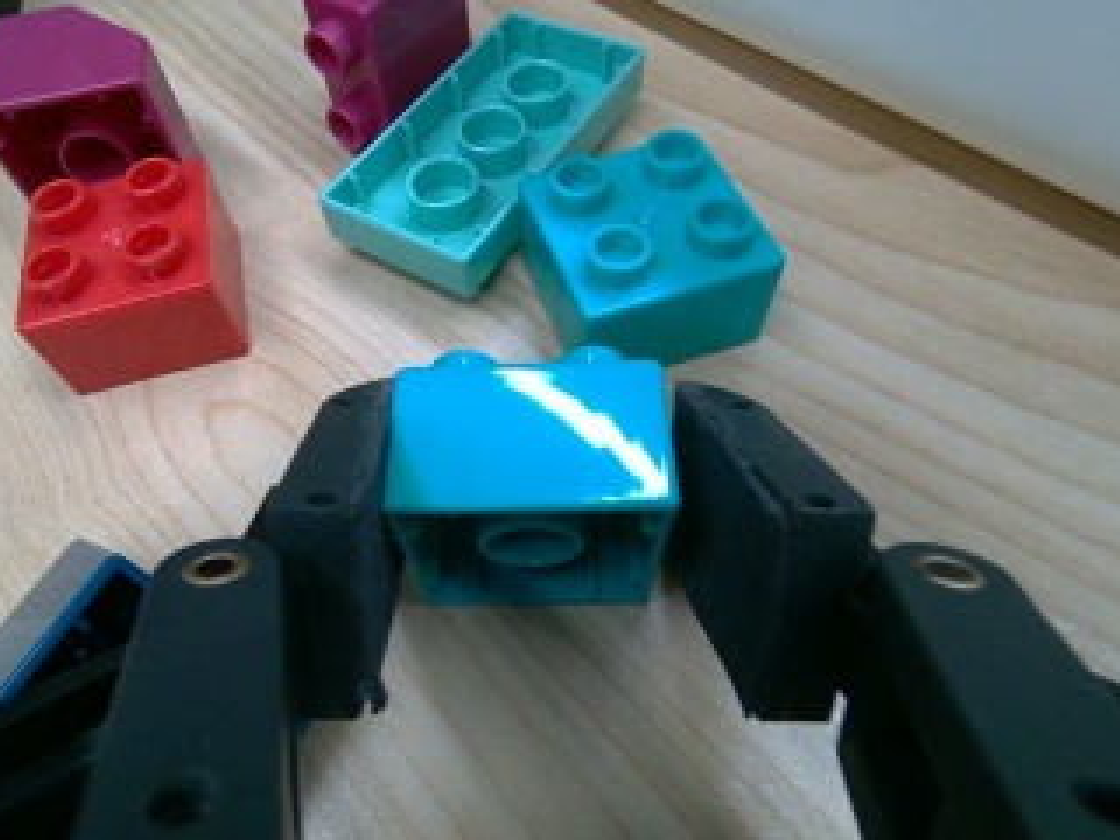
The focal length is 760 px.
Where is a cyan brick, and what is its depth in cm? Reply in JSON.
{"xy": [530, 460], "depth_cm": 8.2}
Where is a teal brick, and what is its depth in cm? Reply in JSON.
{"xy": [649, 246], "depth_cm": 10.8}
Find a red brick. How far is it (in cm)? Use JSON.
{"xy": [127, 271], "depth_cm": 12.2}
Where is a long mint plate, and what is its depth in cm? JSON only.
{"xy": [488, 148], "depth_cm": 13.7}
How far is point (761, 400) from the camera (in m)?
0.120
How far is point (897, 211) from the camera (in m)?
0.137
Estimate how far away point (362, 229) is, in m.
0.132
